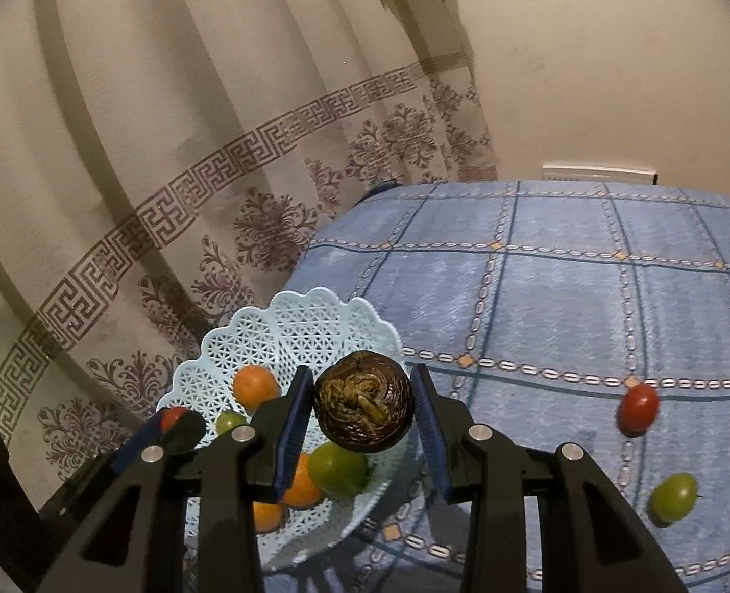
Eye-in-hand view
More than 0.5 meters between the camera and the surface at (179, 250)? No.
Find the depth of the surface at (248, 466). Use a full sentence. The depth of the surface at (248, 466) is 0.068 meters.
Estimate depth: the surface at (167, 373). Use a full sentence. From where the picture was taken, the surface at (167, 373) is about 0.254 meters away.
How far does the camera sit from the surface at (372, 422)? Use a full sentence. The distance between the lens and the surface at (372, 422) is 0.100 meters.
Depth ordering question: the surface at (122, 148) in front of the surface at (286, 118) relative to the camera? Yes.
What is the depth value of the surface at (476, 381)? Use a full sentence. Seen from the camera, the surface at (476, 381) lies at a depth of 0.199 meters.
